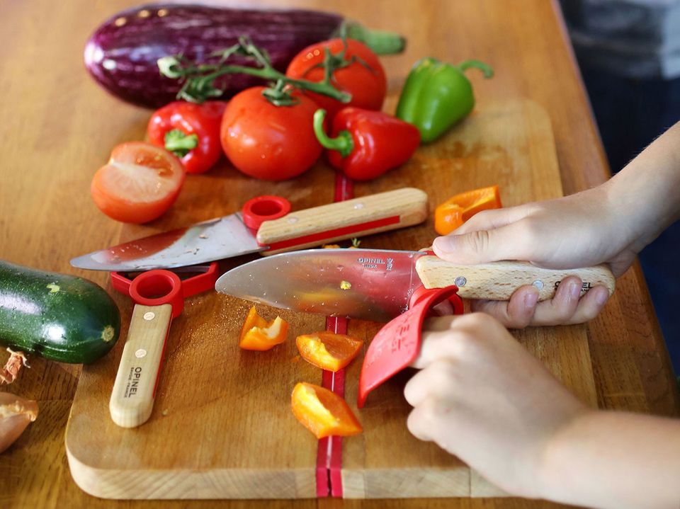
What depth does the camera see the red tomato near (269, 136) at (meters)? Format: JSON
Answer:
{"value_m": 0.711}
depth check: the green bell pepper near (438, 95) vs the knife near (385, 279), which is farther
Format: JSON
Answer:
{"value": "green bell pepper"}
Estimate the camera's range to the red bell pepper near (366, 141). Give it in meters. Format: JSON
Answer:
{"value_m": 0.720}
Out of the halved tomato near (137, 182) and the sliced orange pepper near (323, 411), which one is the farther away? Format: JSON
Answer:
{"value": "halved tomato"}
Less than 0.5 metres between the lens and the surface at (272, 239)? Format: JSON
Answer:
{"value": false}
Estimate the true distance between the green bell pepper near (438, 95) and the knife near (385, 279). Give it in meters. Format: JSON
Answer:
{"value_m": 0.179}
